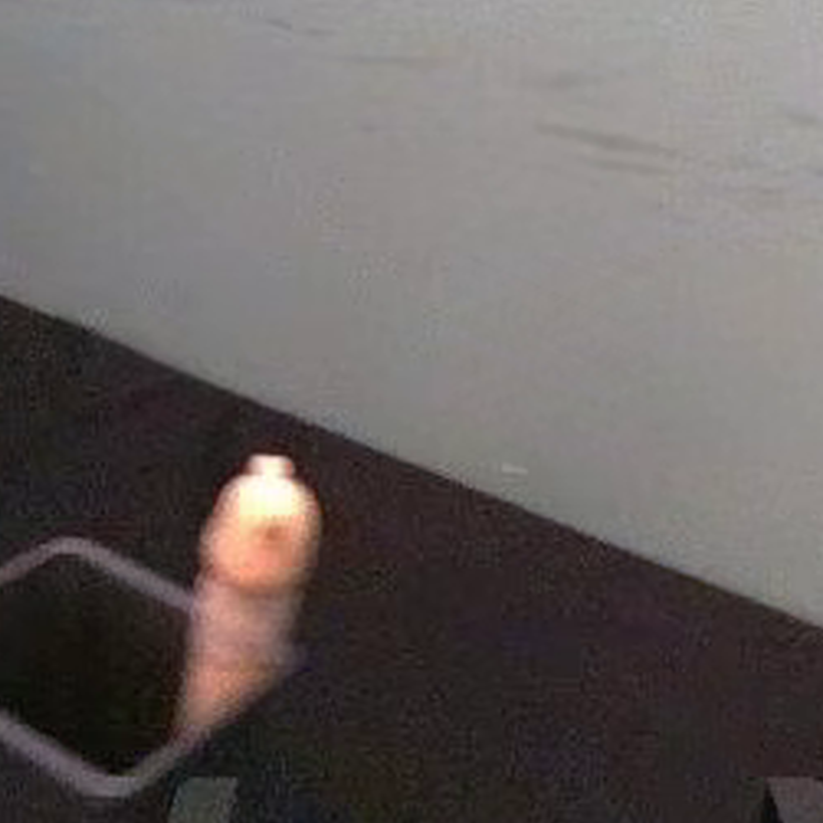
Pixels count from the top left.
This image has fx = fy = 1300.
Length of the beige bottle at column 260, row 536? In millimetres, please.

My estimate is 47 mm.

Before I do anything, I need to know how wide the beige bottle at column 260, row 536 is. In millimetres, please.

17 mm wide.

